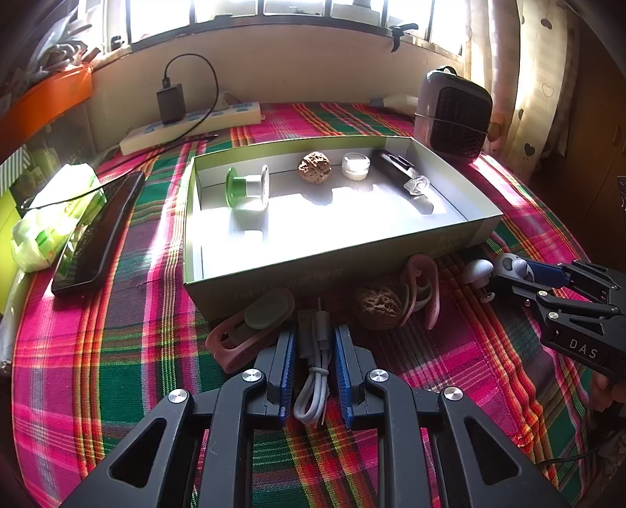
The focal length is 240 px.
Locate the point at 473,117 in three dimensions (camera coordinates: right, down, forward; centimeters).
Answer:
(21.8, -19.1, 24.1)

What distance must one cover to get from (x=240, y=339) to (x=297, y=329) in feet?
0.090

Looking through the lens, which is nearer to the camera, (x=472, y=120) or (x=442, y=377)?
(x=442, y=377)

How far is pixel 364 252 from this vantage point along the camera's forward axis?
0.127m

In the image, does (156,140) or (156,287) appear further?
(156,140)

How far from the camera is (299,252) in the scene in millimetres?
164

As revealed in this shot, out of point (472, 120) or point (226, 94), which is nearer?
point (472, 120)

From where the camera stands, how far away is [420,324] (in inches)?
5.20

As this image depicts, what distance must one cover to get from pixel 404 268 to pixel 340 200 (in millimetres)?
88

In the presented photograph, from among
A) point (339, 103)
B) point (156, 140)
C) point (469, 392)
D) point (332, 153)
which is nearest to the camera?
point (469, 392)

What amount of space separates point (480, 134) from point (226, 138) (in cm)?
35.9

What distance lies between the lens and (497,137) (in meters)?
0.368

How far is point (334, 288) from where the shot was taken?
14.4 centimetres

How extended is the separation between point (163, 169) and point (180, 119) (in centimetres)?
14.8

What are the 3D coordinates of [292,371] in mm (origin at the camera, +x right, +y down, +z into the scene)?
(-8, 46, 89)

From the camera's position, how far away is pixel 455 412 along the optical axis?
52 millimetres

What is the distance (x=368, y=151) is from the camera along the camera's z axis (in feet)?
0.807

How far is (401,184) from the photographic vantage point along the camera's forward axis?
22.1 cm

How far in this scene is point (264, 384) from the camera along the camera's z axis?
7.2 cm

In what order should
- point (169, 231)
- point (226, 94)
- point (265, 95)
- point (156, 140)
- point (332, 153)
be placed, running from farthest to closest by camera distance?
point (265, 95) > point (226, 94) > point (156, 140) > point (332, 153) > point (169, 231)

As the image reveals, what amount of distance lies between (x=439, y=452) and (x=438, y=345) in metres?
0.085

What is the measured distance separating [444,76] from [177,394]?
0.378 m

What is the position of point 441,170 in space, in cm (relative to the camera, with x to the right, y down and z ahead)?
(13.5, -9.0, 22.2)
